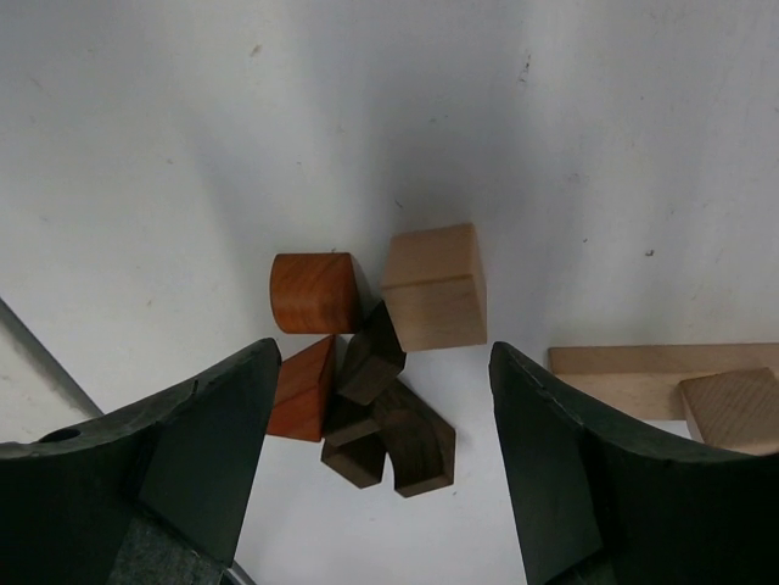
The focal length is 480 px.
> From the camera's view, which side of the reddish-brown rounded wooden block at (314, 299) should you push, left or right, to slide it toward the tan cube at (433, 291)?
Left.
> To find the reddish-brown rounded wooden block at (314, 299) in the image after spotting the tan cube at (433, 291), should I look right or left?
Left.
